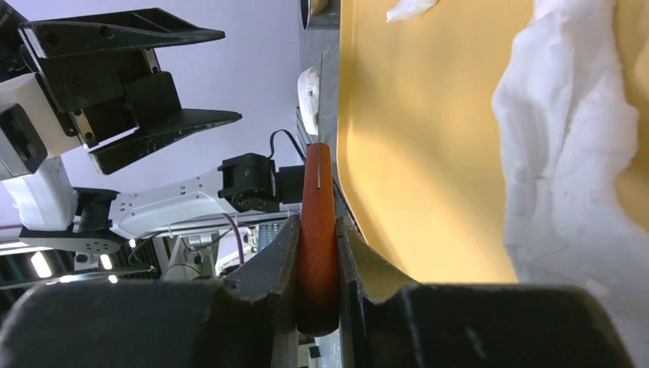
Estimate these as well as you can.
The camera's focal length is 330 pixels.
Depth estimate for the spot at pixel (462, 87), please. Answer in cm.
14.6 cm.
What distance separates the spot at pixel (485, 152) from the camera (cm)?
13.5 cm.
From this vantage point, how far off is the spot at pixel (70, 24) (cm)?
22.3 cm.
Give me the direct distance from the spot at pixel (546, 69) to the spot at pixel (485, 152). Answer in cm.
5.1 cm.
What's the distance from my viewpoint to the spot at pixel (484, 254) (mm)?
142 mm.
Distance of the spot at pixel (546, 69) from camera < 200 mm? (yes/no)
Yes.
